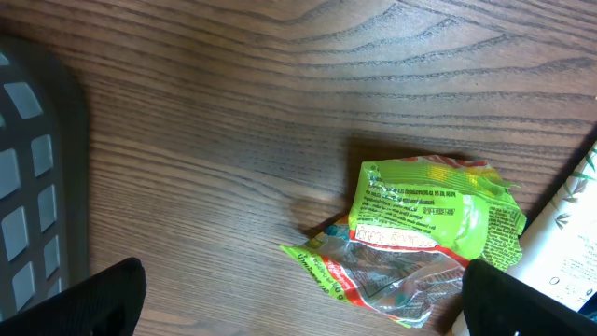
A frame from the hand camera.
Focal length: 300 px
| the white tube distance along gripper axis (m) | 0.08 |
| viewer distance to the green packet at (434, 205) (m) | 0.16 |
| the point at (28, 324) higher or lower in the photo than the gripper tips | lower |
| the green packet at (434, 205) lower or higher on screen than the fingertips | higher |
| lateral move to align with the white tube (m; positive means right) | +0.17 |
